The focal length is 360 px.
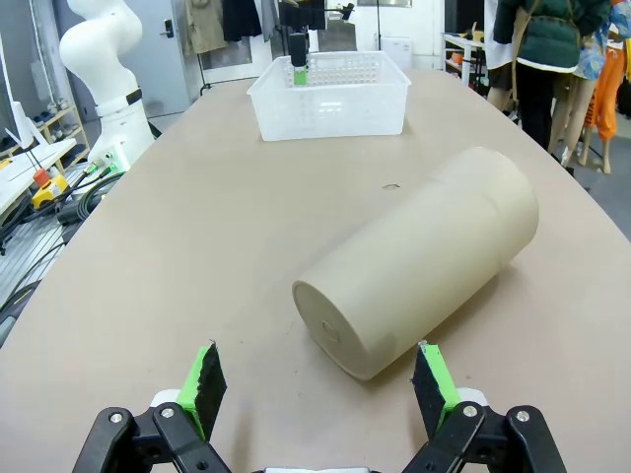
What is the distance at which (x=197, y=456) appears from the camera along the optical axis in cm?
7.2

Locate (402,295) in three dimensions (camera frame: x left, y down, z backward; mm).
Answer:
(-41, 22, -166)

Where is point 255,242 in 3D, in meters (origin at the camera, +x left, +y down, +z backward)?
(0.052, -0.005, -0.301)

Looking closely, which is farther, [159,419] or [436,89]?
[436,89]

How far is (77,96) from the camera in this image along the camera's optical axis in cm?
344.4

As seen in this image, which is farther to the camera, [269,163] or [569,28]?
[569,28]

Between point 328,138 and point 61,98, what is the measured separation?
151.38 inches

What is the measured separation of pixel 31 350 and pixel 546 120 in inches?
80.35

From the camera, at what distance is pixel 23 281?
0.506m

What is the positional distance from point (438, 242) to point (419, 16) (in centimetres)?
375.7

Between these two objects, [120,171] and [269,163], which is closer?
[269,163]

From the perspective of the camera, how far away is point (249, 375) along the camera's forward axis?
20.3cm

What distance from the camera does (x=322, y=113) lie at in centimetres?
44.0

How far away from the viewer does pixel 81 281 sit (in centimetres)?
28.1

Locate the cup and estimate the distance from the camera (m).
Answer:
[419, 263], 0.171 m

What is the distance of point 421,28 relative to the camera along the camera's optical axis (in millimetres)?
3036

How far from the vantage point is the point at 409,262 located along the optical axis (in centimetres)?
17.1
